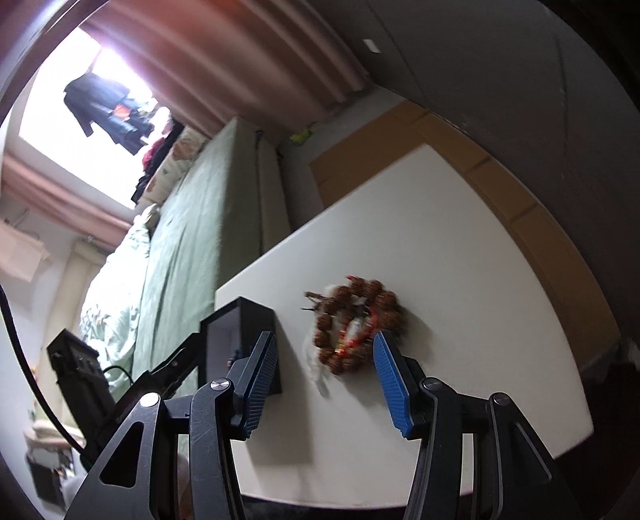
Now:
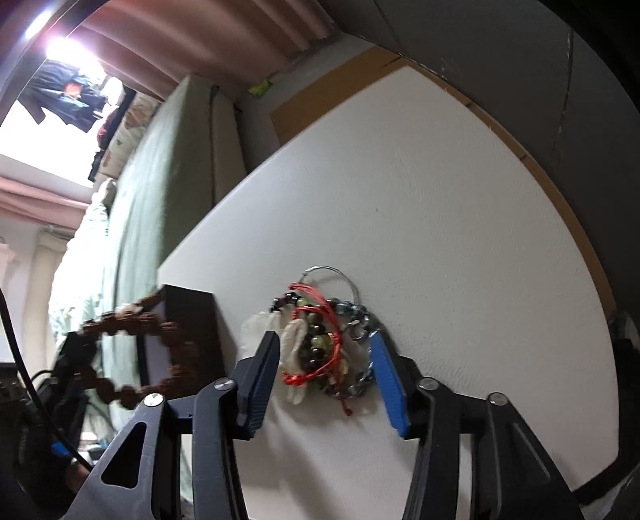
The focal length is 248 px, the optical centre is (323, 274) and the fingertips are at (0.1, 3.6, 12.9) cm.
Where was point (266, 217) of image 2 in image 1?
[323, 255]
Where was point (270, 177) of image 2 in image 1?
[324, 224]
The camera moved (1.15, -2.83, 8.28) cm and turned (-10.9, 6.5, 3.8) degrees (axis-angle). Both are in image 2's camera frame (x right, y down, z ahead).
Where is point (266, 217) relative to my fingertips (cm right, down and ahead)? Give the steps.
Same point in image 1: (323, 255)
Lens distortion: too large to triangulate
Estimated depth: about 21.1 cm
Right of the camera: about -5.0 cm
Down from the camera: about -5.0 cm
From the fingertips = (right, down, depth) - fingertips = (-5.0, -5.0, 21.1) - (0.1, 3.6, 12.9) = (-5.1, -8.6, 8.2) cm
Between the fingers? no
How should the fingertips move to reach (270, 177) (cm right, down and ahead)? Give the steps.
Same point in image 1: (324, 224)
Lens distortion: too large to triangulate
Estimated depth: about 22.1 cm
Right of the camera: about -5.1 cm
Down from the camera: about -9.4 cm
From the fingertips = (right, down, depth) - fingertips = (-5.1, -9.4, 22.1) - (0.1, 3.6, 12.9) = (-5.2, -13.0, 9.2) cm
Between the fingers? no
